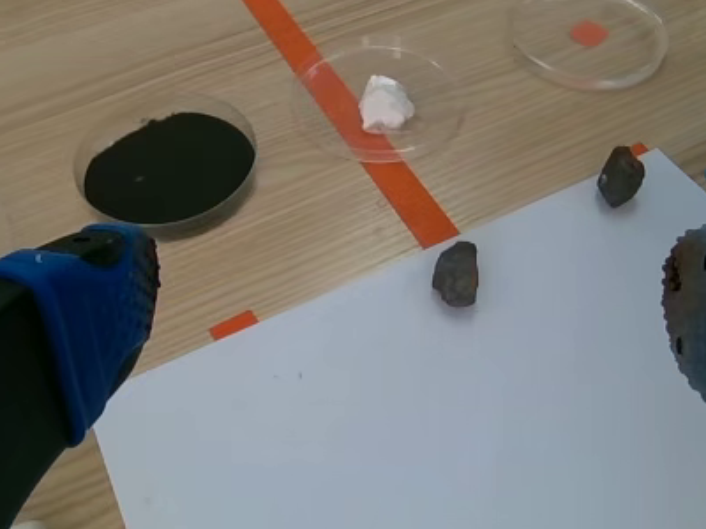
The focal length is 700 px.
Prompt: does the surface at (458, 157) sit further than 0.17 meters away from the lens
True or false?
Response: true

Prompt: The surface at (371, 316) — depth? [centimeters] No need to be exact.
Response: 30 centimeters

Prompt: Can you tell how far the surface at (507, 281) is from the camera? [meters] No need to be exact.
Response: 0.31 meters

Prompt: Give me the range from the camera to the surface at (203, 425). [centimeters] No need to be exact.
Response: 27 centimeters

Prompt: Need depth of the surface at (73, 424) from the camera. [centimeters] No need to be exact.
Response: 10 centimeters

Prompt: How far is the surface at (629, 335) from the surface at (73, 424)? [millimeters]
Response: 250 millimeters

